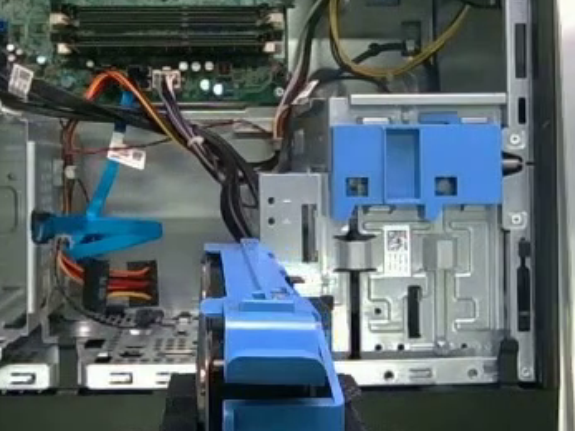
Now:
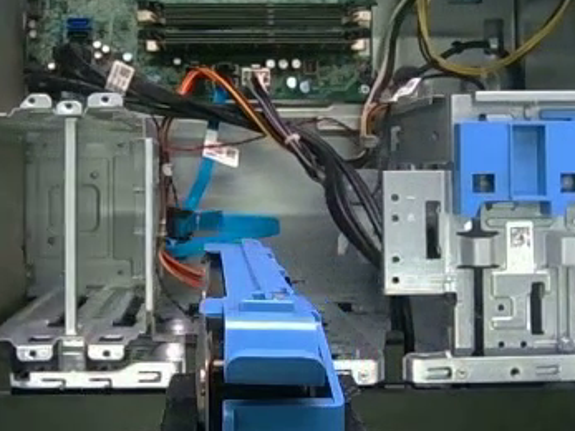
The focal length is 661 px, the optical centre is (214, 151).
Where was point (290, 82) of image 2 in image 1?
[204, 84]
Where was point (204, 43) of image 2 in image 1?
[116, 46]
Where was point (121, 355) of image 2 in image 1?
out of view
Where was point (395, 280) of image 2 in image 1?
hidden
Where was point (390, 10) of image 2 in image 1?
[306, 12]
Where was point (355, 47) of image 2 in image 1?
[266, 49]
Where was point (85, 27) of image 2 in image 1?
[0, 30]
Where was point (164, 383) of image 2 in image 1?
[38, 385]
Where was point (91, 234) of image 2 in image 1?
[7, 236]
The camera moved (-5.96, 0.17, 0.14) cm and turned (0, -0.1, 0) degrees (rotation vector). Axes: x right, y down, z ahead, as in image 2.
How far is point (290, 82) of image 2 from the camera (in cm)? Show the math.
Same point in image 1: (204, 84)
Lens distortion: small
With the camera's turn undone = (204, 84) rotated by (0, 0.1, 0) degrees = (205, 84)
Shift in x = 205 - 290 = -85 px
Pixels from centre = 205 - 214 = -9 px
Depth = (focal length * move right - pixels from centre * move ahead) / shift = (661 * (-5.96) - (-9) * 0.14) / (-85) = (-3939.56 - (-1.26)) / (-85) = -3938.3 / (-85) = 46.3 cm
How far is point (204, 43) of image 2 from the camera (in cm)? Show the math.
Same point in image 1: (116, 46)
Lens distortion: small
With the camera's turn undone = (116, 46) rotated by (0, 0.1, 0) degrees = (117, 46)
Shift in x = 117 - 204 = -87 px
Pixels from centre = 117 - 214 = -97 px
Depth = (focal length * move right - pixels from centre * move ahead) / shift = (661 * (-5.96) - (-97) * 0.14) / (-87) = (-3939.56 - (-13.58)) / (-87) = -3925.98 / (-87) = 45.1 cm
